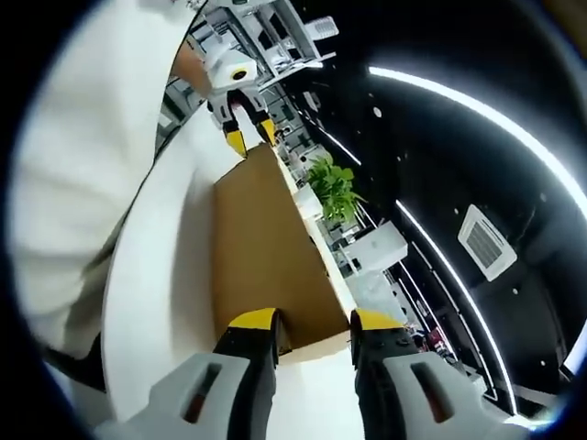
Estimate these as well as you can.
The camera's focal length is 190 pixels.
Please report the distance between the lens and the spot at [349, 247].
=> 559.9 cm.
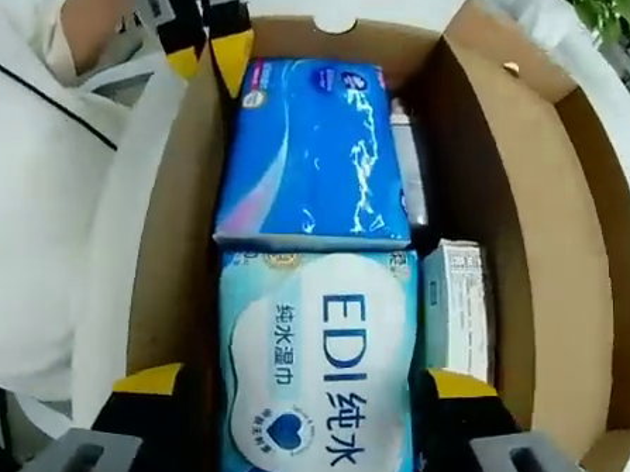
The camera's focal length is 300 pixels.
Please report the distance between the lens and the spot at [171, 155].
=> 11.5 cm.
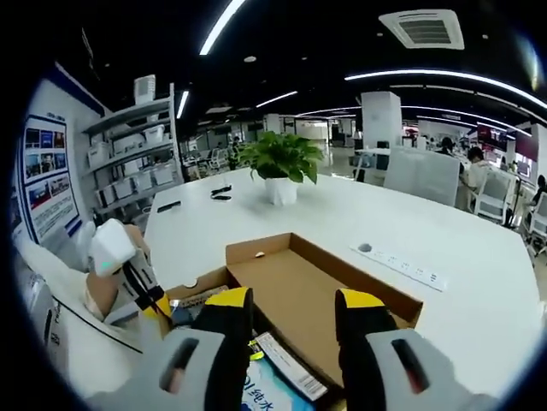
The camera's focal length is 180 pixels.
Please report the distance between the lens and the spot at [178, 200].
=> 103.6 cm.
